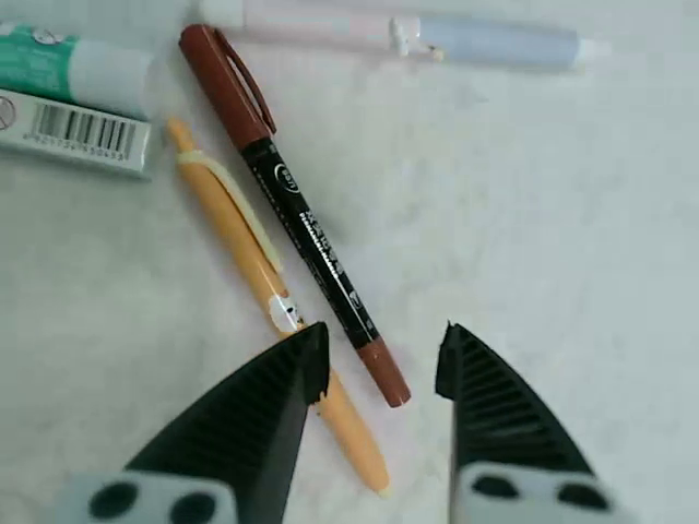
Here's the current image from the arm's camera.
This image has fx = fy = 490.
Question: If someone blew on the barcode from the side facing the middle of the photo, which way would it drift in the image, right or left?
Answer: left

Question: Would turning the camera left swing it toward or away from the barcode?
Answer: toward

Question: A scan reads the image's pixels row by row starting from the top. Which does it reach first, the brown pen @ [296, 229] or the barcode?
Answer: the barcode

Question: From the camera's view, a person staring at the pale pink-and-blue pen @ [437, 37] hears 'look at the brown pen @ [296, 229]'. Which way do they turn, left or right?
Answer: left

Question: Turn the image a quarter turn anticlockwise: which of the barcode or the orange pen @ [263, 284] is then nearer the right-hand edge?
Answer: the orange pen

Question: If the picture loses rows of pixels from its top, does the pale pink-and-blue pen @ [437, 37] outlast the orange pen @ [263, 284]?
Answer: no

